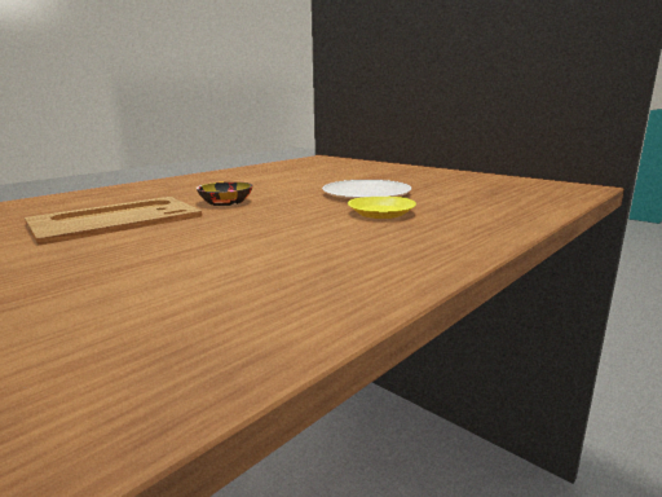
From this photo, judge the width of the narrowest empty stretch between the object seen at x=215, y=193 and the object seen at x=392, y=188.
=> approximately 10.8 centimeters
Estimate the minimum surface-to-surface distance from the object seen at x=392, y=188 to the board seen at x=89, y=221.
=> approximately 19.1 centimeters
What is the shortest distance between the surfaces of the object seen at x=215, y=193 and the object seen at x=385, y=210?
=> approximately 15.3 centimeters
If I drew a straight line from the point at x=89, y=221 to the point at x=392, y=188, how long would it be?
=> approximately 44.5 centimeters
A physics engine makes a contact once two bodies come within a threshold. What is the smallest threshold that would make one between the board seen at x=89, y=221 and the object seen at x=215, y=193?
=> approximately 2.5 centimeters
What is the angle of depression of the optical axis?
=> approximately 19°
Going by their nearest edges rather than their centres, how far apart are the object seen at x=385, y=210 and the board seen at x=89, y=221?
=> approximately 19.3 centimeters
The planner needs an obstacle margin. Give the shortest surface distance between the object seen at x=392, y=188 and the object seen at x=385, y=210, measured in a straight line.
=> approximately 0.9 centimeters
